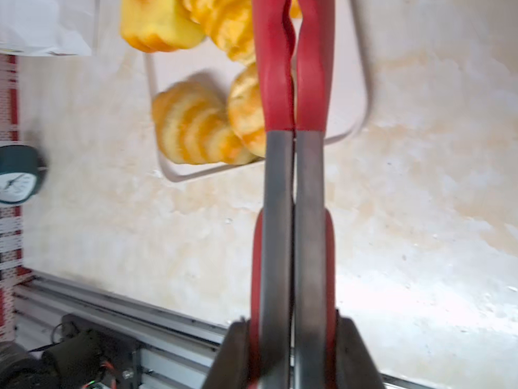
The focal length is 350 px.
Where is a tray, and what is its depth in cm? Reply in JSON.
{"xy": [202, 64], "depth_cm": 39.6}
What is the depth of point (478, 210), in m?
0.247
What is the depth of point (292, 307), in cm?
7.7
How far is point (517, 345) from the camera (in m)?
0.235
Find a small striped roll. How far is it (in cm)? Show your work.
Position in the image: (195, 136)
Edge pixels: (169, 88), (212, 162)
Size in pixels = sqrt((212 - 169)^2 + (162 - 88)^2) = 86 px
Real size: about 8.7 cm
Distance = focal length * real size / size in pixels = 350 * 8.7 / 86 = 35.4 cm
